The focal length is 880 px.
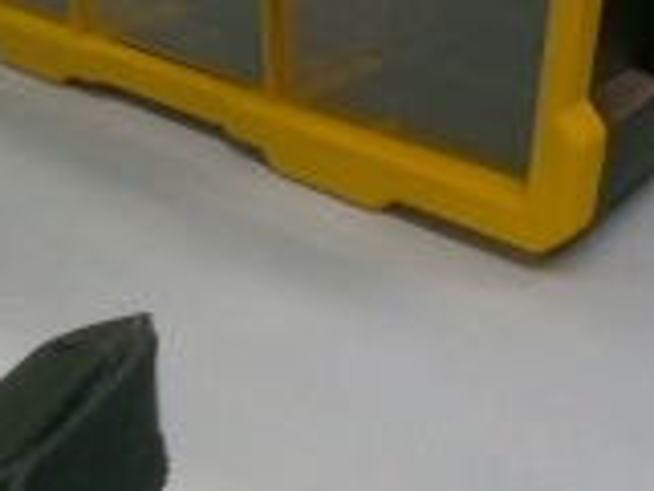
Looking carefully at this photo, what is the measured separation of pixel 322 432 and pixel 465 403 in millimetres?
40

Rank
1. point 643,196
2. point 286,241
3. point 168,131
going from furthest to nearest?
point 168,131
point 643,196
point 286,241

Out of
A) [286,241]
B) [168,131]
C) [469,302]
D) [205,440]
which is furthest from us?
[168,131]

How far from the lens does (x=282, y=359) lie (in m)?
0.256

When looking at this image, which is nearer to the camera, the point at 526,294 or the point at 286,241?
the point at 526,294

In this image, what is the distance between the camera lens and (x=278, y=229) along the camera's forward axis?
0.319m

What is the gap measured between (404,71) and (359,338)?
9.9cm

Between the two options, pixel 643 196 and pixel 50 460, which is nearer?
pixel 50 460

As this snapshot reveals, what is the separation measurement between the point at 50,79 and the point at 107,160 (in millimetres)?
92

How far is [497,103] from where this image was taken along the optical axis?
28.6 centimetres

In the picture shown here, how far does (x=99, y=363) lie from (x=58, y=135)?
1.045 feet

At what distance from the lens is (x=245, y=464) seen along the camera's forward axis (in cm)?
22.1

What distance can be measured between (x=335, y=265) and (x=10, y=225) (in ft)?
0.389

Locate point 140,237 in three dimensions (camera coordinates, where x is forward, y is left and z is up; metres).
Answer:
(0.315, 0.064, 0.002)

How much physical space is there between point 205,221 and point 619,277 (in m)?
0.147

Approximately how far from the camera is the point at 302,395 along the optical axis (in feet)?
0.795

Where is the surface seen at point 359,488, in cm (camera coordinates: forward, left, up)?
(21.2, -0.8, -6.0)

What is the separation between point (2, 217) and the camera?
330 millimetres

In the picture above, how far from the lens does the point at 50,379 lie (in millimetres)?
84

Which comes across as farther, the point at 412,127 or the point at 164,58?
the point at 164,58

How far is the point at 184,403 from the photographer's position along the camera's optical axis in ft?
0.793

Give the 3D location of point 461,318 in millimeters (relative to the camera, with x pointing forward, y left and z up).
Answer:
(271, -42, -23)

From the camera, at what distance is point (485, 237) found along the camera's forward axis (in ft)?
1.018
